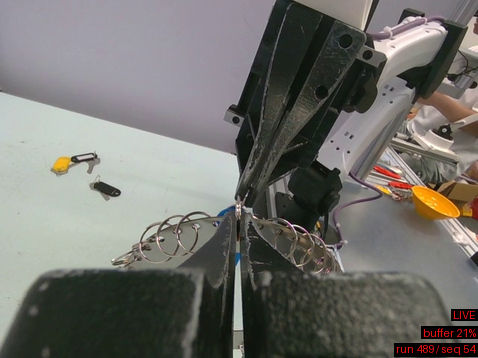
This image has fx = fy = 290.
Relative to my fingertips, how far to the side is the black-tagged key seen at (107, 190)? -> 23.4 centimetres to the left.
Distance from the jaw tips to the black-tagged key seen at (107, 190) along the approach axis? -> 23.3 centimetres.
